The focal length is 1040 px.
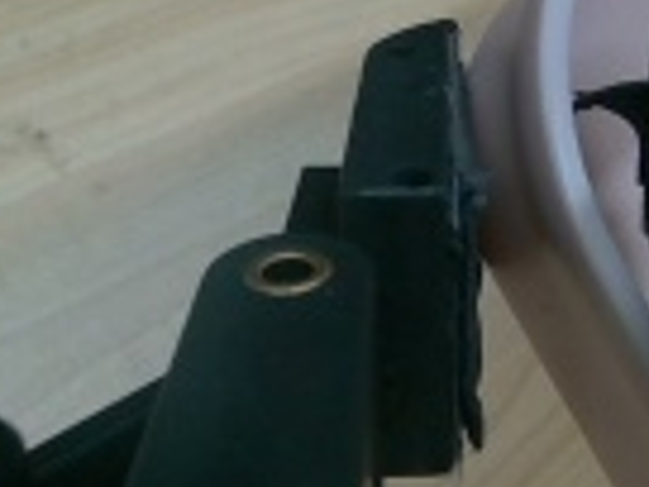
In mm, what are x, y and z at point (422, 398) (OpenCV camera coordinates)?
(8, 13, 87)

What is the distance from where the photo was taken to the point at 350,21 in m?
0.32

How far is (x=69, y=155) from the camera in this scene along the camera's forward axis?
0.917 feet

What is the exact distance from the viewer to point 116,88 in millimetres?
291

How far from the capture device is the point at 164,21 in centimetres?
30.5

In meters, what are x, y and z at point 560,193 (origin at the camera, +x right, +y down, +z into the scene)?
(0.022, -0.005, 0.094)

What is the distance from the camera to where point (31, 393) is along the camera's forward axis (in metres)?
0.25

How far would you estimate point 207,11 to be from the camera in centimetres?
30.9

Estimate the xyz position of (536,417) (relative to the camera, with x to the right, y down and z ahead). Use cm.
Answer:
(5.4, 4.4, 26.4)

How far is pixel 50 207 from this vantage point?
0.891ft

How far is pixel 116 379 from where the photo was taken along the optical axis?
254 millimetres

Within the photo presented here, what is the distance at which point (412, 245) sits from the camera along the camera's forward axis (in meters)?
0.08
